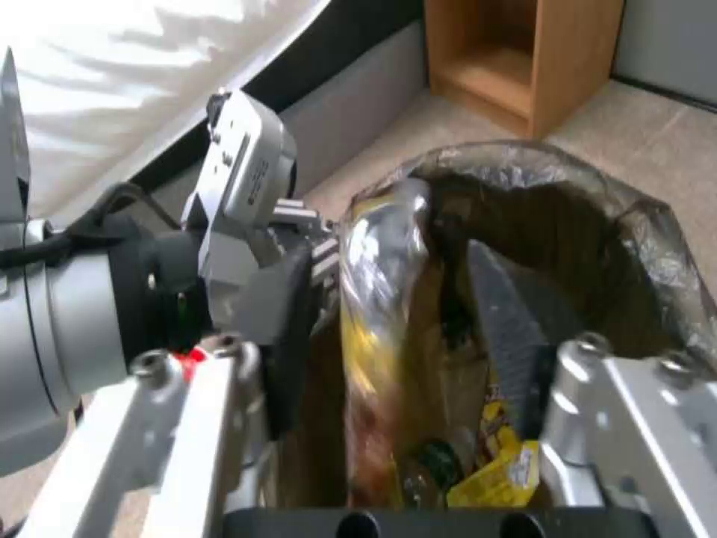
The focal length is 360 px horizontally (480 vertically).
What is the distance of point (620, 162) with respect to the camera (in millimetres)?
786

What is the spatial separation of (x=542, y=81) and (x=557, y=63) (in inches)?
1.73

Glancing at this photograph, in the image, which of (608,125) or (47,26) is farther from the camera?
(608,125)

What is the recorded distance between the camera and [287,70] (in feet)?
2.852

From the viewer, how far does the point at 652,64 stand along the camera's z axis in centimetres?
93.1

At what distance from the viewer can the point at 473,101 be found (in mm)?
1049

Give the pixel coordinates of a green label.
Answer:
(430, 463)

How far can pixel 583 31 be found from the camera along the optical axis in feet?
2.734

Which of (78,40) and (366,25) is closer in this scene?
(78,40)

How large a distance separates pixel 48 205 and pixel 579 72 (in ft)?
3.819

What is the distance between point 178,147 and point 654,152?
1.021 meters

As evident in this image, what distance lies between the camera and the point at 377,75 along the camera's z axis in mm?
1015

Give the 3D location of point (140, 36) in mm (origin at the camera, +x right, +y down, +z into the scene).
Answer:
(-404, -320, 670)

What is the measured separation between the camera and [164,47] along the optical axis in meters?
0.688

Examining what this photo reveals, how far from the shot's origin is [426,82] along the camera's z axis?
113.9 centimetres

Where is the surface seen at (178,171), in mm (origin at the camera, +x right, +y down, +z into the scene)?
(-404, -161, 811)

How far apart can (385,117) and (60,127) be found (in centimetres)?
76.7

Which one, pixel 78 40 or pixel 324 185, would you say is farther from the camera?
pixel 324 185
